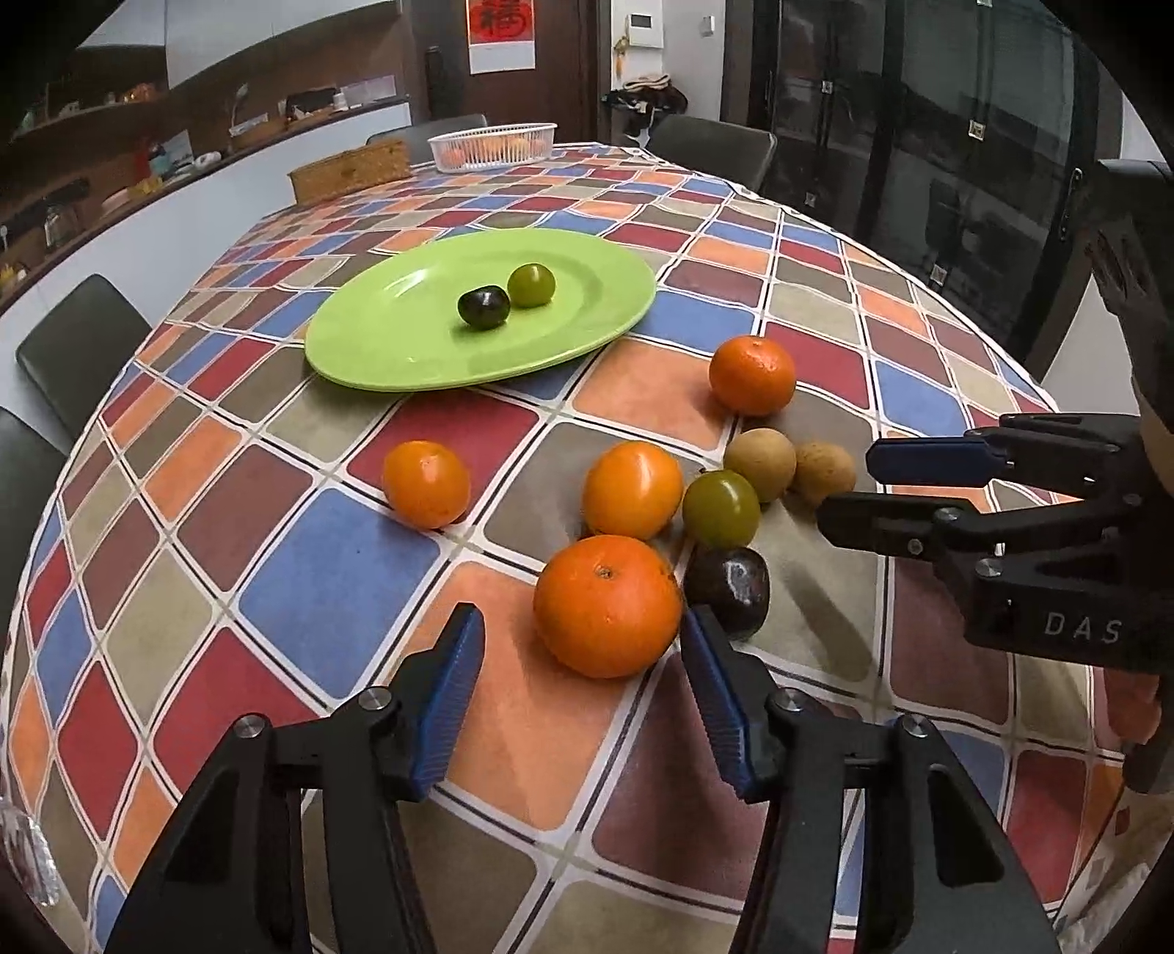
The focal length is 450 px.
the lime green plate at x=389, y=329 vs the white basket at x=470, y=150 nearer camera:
lime green plate
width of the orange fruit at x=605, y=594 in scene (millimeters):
39
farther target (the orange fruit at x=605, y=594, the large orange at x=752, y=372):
large orange
